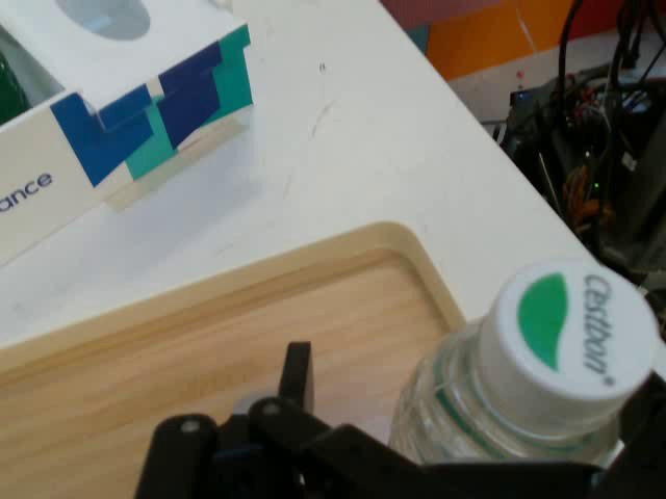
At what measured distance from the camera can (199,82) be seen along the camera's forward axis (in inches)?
14.86

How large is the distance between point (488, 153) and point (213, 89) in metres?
0.175

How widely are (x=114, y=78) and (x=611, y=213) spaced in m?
0.550

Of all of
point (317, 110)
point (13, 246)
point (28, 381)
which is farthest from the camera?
point (317, 110)

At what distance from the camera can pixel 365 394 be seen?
1.035 feet

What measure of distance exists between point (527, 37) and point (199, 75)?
1.021 metres

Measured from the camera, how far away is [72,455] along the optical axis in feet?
1.003

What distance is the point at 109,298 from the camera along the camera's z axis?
350mm

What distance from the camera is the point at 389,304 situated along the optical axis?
34.3 cm

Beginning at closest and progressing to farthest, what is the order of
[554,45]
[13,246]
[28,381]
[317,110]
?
[28,381] → [13,246] → [317,110] → [554,45]

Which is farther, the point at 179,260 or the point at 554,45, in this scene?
the point at 554,45

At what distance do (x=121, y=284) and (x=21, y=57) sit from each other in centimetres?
14.6

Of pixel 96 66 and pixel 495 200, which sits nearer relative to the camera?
pixel 96 66

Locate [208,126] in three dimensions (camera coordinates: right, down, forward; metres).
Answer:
(-0.081, -0.080, 0.410)

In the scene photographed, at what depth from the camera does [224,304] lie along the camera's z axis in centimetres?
34.7

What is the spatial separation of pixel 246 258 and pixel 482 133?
17.1 centimetres

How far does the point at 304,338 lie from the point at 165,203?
0.126 metres

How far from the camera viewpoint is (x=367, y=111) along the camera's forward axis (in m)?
0.420

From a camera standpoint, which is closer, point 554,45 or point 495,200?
point 495,200

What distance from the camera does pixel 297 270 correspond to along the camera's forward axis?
356 millimetres

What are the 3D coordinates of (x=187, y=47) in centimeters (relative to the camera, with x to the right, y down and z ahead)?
(-8.0, -11.1, 34.7)

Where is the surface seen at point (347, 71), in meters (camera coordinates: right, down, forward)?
(0.009, -0.125, 0.443)

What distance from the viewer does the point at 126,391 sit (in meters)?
0.322
